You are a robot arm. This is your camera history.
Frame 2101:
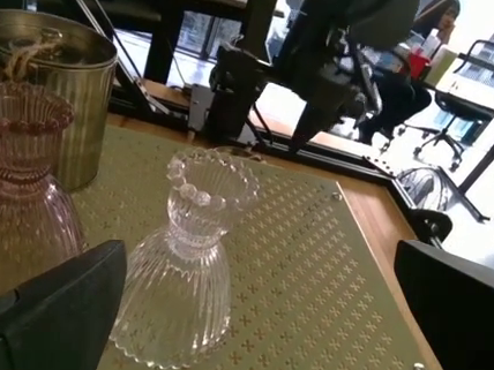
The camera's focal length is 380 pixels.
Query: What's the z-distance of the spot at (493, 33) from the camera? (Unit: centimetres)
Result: 356.2 centimetres.
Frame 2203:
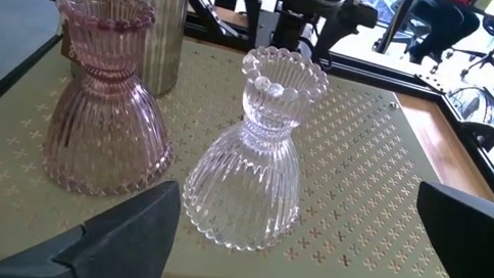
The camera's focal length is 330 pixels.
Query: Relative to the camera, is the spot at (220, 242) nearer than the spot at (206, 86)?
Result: Yes.
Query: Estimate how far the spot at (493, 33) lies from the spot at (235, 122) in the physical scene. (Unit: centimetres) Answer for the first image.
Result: 393.0 centimetres.
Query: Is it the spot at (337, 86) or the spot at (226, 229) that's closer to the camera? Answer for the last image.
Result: The spot at (226, 229).
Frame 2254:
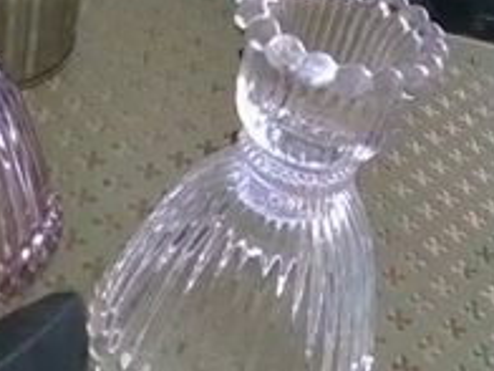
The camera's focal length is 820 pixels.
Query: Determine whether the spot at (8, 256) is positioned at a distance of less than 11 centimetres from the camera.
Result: No.
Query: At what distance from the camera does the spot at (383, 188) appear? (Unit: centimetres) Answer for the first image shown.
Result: 76.9 centimetres.
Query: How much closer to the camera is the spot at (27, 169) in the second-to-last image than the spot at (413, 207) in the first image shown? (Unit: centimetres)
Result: 50.8 centimetres.
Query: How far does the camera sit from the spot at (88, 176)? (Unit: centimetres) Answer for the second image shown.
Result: 18.6 centimetres.
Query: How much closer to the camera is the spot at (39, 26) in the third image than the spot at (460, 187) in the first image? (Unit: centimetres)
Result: 283.8 centimetres.
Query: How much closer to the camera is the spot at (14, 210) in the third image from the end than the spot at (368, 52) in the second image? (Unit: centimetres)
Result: 61.6 centimetres.
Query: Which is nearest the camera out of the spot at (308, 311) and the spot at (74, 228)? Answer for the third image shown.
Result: The spot at (308, 311).
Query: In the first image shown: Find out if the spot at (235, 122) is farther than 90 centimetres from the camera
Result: No.
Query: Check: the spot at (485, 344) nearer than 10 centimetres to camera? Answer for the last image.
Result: No.
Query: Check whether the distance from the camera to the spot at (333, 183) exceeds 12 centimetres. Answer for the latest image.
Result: Yes.
